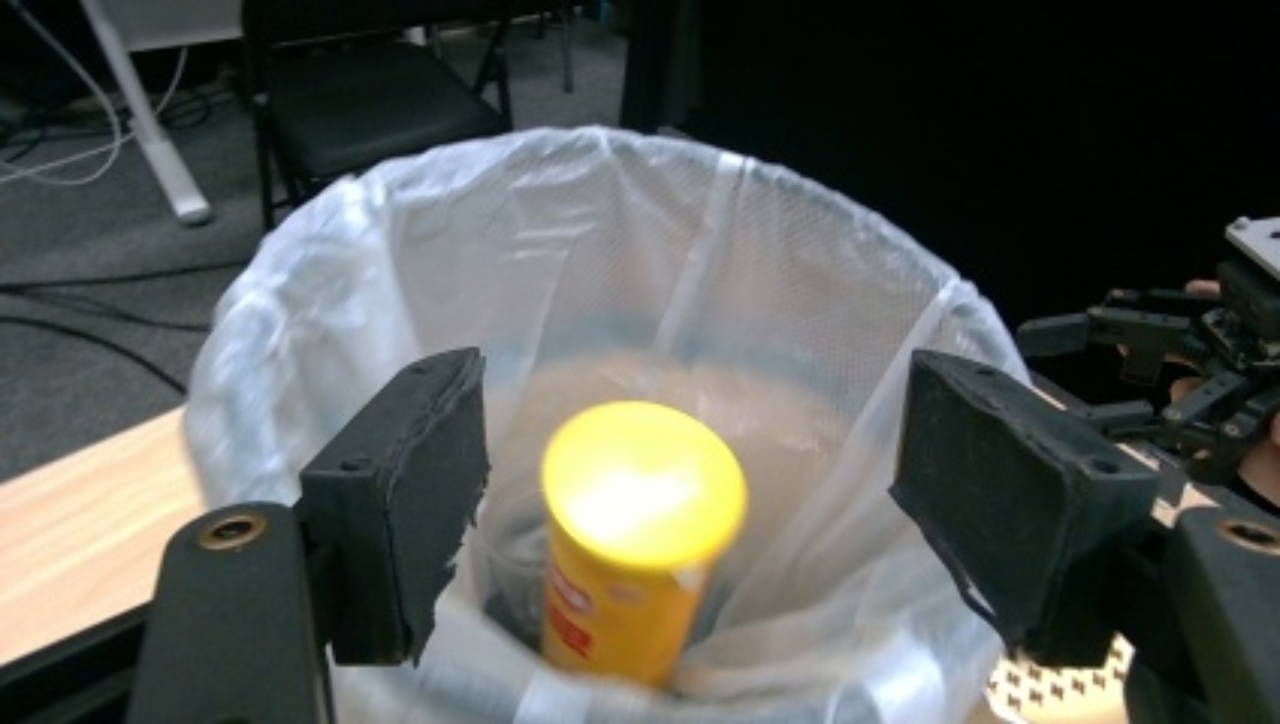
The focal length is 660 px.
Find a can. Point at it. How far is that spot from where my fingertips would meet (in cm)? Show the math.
Where the fingertips would meet: pixel (696, 405), depth ≈ 11.4 cm
Can: pixel (641, 535), depth ≈ 22.2 cm
Forward = object depth - fingertip depth = 22.2 - 11.4 = 10.8 cm
Right of the fingertips ≈ -0.9 cm
Down from the fingertips ≈ 5.1 cm
Total distance = sqrt(forward^2 + right^2 + down^2) = sqrt(10.8^2 + (-0.9)^2 + 5.1^2) = 12.0 cm
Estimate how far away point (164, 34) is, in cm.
162.6
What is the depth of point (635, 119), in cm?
102.1
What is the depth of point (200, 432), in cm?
15.8
